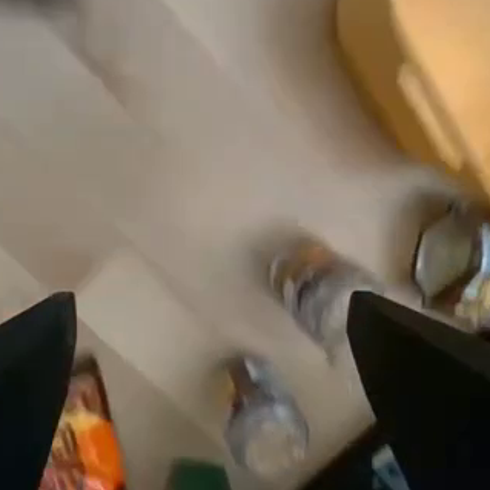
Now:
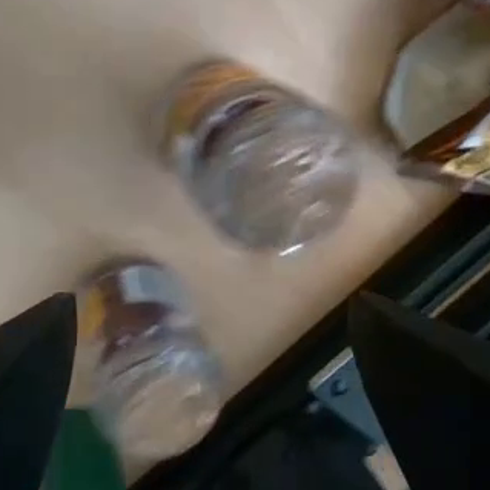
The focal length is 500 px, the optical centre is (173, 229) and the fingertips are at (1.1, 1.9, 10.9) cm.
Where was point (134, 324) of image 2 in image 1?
[253, 392]
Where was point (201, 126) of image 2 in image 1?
[299, 279]
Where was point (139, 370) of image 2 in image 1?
[257, 419]
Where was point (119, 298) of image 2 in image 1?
[243, 376]
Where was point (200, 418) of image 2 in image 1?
[294, 450]
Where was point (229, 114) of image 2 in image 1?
[314, 274]
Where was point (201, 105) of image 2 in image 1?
[299, 265]
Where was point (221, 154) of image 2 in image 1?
[310, 294]
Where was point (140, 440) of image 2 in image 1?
[260, 461]
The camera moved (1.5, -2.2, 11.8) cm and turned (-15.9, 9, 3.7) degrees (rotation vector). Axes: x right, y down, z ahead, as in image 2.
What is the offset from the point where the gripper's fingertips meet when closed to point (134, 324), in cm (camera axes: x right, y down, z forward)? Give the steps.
In image 1: (253, 392)
Lens distortion: small
With the camera's turn undone = (253, 392) rotated by (15.9, -9, -3.7) degrees = (177, 244)
Parallax in y = 244 - 324 = -80 px
Pixels from centre = 244 - 229 = 15 px
Depth = (focal length * move down - pixels from centre * move ahead) / parallax = (500 * (-2.2) - 15 * 11.8) / (-80) = (-1100 - 177) / (-80) = -1277 / (-80) = 16.0 cm
Right of the camera = (x - centre x) * depth / focal length = (134 - 173) * 16.0 / 500 = -1.2 cm
Down from the camera = (y - centre y) * depth / focal length = (324 - 229) * 16.0 / 500 = 3.0 cm
Offset = (right, down, depth) - fingertips = (-1.2, 3.0, 16.0) - (1.1, 1.9, 10.9) = (-2.3, 1.1, 5.1) cm
Would the fingertips close on that exact spot? no
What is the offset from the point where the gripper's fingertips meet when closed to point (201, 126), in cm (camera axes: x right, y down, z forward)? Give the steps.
In image 1: (299, 279)
Lens distortion: small
With the camera's turn undone = (299, 279) rotated by (15.9, -9, -3.7) degrees = (217, 134)
Parallax in x = 217 - 201 = 16 px
Pixels from centre = 217 - 173 = 44 px
Depth = (focal length * move right - pixels from centre * move ahead) / parallax = (500 * 1.5 - 44 * 11.8) / 16 = (750 - 519.2) / 16 = 230.8 / 16 = 14.4 cm
Right of the camera = (x - centre x) * depth / focal length = (201 - 173) * 14.4 / 500 = 0.8 cm
Down from the camera = (y - centre y) * depth / focal length = (126 - 229) * 14.4 / 500 = -3.0 cm
Offset = (right, down, depth) - fingertips = (0.8, -3.0, 14.4) - (1.1, 1.9, 10.9) = (-0.3, -4.9, 3.5) cm
Would the fingertips close on that exact spot? no
